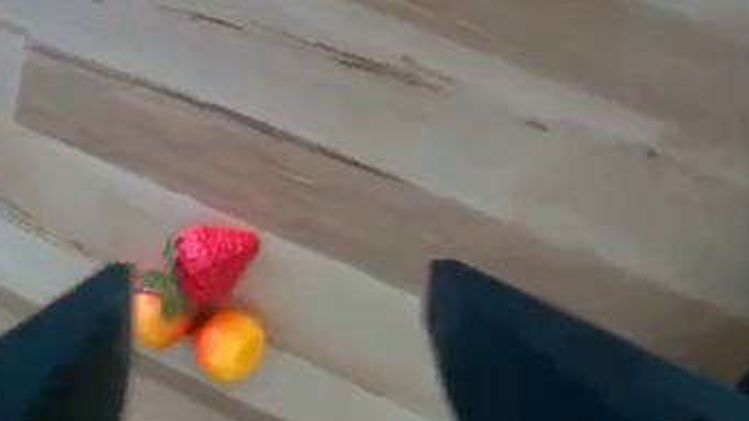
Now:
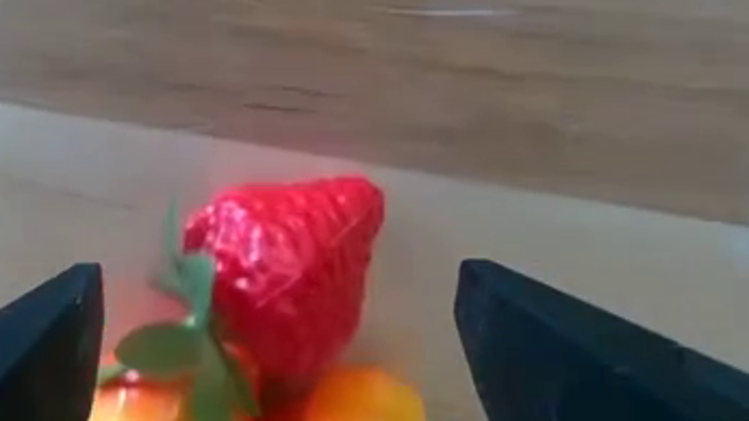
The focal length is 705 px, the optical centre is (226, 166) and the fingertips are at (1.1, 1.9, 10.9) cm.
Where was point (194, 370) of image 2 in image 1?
[165, 291]
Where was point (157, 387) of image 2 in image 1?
[150, 294]
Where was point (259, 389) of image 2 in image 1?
[196, 309]
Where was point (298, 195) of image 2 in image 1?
[224, 235]
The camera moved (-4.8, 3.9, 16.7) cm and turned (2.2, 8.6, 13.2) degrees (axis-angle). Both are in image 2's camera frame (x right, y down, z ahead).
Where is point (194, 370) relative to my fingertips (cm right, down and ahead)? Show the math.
Same point in image 1: (165, 291)
Lens distortion: small
With the camera's turn undone = (165, 291) rotated by (-2.2, -8.6, -13.2) degrees = (91, 345)
Shift in x = 91 − 194 = -103 px
Pixels from centre = 91 − 226 = -135 px
Depth = (focal length × move right − pixels from centre × move ahead) / shift = (705 × (-4.8) − (-135) × 16.7) / (-103) = (-3384 − (-2254.5)) / (-103) = -1129.5 / (-103) = 11.0 cm
Right of the camera = (x − centre x) × depth / focal length = (194 − 226) × 11.0 / 705 = -0.5 cm
Down from the camera = (y − centre y) × depth / focal length = (370 − 166) × 11.0 / 705 = 3.2 cm
From the fingertips = (right, down, depth) − fingertips = (-0.5, 3.2, 11.0) − (1.1, 1.9, 10.9) = (-1.6, 1.3, 0.1) cm
Between the fingers? maybe
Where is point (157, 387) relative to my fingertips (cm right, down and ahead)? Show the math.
Same point in image 1: (150, 294)
Lens distortion: small
With the camera's turn undone = (150, 294) rotated by (-2.2, -8.6, -13.2) degrees = (76, 352)
Shift in x = 76 − 157 = -81 px
Pixels from centre = 76 − 226 = -150 px
Depth = (focal length × move right − pixels from centre × move ahead) / shift = (705 × (-4.8) − (-150) × 16.7) / (-81) = (-3384 − (-2505)) / (-81) = -879 / (-81) = 10.9 cm
Right of the camera = (x − centre x) × depth / focal length = (157 − 226) × 10.9 / 705 = -1.1 cm
Down from the camera = (y − centre y) × depth / focal length = (387 − 166) × 10.9 / 705 = 3.4 cm
From the fingertips = (right, down, depth) − fingertips = (-1.1, 3.4, 10.9) − (1.1, 1.9, 10.9) = (-2.2, 1.5, 0.0) cm
Between the fingers? maybe
